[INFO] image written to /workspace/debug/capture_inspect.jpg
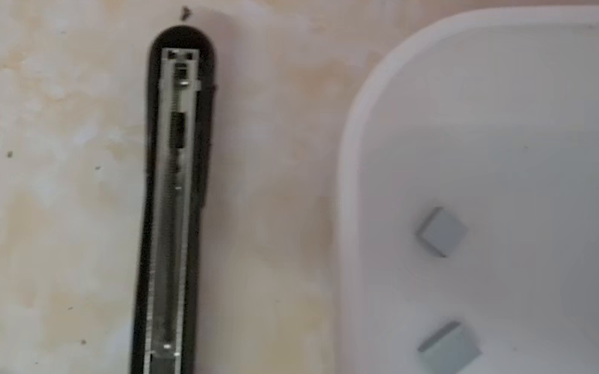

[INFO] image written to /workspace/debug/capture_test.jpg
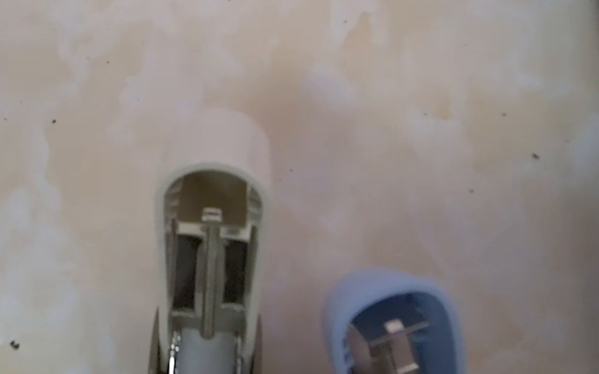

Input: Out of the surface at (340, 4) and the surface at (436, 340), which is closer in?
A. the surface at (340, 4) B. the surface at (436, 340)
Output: B.
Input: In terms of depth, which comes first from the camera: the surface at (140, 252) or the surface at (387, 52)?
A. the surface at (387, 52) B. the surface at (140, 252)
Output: B.
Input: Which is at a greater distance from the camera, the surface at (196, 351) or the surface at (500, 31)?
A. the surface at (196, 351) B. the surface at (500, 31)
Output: B.
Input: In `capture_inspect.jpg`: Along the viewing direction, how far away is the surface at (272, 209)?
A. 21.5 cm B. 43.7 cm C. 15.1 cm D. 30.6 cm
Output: A.
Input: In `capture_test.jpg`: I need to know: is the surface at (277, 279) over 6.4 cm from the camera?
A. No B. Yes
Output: B.
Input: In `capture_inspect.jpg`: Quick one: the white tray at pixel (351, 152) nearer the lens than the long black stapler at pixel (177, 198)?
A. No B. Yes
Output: B.
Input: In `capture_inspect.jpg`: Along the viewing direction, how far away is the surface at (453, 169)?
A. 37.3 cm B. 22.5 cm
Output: B.
